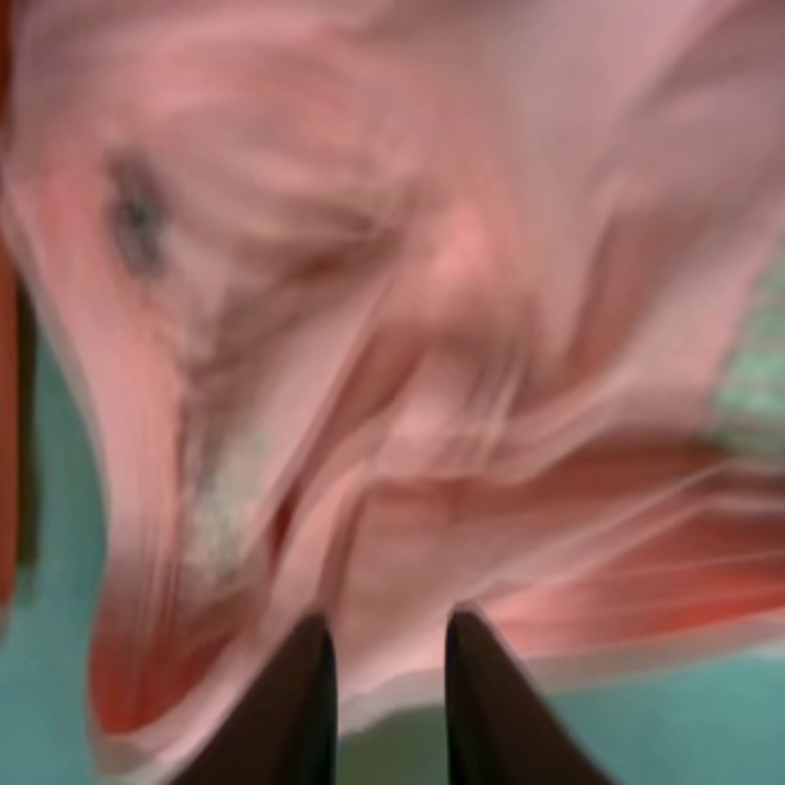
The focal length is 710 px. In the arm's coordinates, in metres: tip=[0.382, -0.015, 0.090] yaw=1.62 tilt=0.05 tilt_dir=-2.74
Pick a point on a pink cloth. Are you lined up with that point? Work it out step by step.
Pink cloth: pixel (397, 219)
Where the gripper would land: (400, 373)
Offset right in the picture ≈ 0.000 m
Offset up in the picture ≈ 0.039 m
Picture right, in the arm's axes = (cos(yaw), sin(yaw)) = (cos(1.62), sin(1.62)) = (-0.049, 0.999)
Picture up, in the arm's axes = (-sin(yaw), cos(yaw)) = (-0.999, -0.049)
Move = offset right * picture right + offset up * picture up = 0.000 * (-0.049, 0.999) + 0.039 * (-0.999, -0.049) = (-0.039, -0.002) m
Target = tip + move = (0.382, -0.015) + (-0.039, -0.002) = (0.343, -0.017) m
Distance to move = sqrt((-0.039)^2 + (-0.002)^2) = 0.039 m
Lined up (within 0.02 m)? 0.039 >= 0.02, so no
